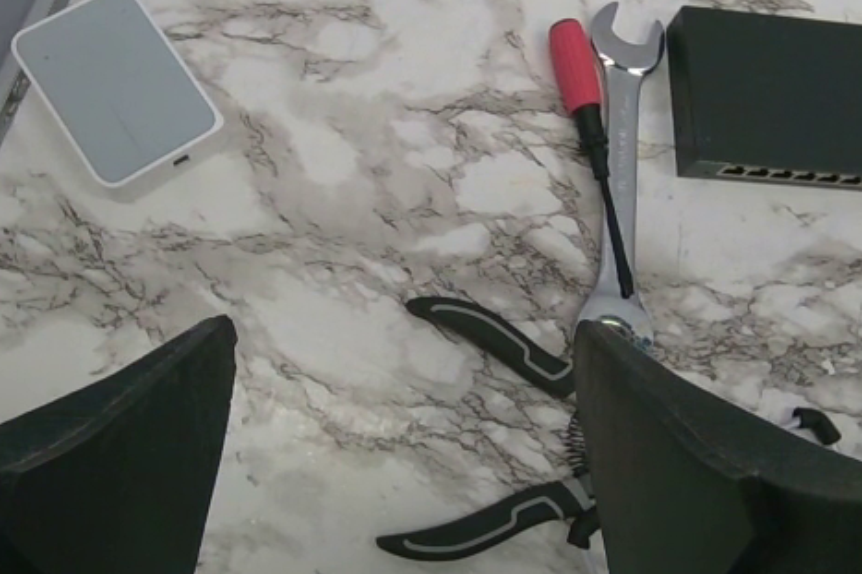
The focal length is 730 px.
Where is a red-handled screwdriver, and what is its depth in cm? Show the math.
Pixel: (574, 69)
Endpoints: (564, 21), (632, 293)
Size in pixels = √((632 − 564)² + (293 − 21)²) = 280 px
True size ≈ 16.2 cm
Distance = focal length × true size ÷ size in pixels = 730 × 16.2 ÷ 280 = 42.2 cm
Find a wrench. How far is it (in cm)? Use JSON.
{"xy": [628, 61], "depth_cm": 42.8}
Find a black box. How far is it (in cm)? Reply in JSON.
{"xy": [781, 98], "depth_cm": 41.0}
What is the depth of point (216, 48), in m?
0.405
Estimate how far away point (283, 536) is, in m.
0.332
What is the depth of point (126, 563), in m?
0.096
